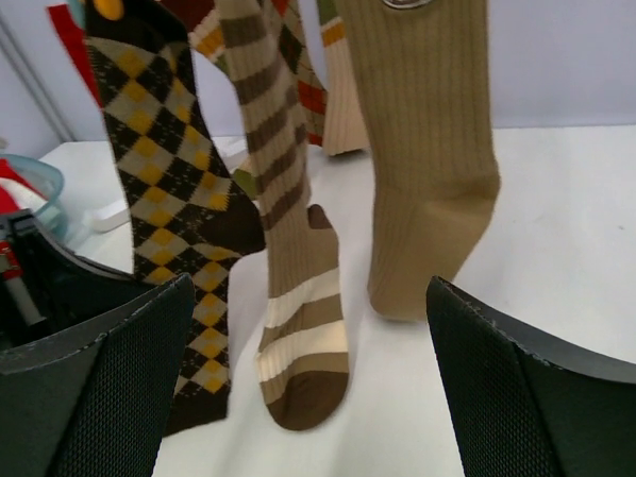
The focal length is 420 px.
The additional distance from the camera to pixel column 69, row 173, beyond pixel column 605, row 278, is 39.6 centimeters.
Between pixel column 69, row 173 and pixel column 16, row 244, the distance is 61.6 centimeters.
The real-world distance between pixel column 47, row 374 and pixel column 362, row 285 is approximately 33.7 centimeters.
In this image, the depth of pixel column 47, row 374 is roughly 6.9 centimeters.
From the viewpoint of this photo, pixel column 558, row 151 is 49.2 centimeters away.
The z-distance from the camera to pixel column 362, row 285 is 39.4 centimeters.
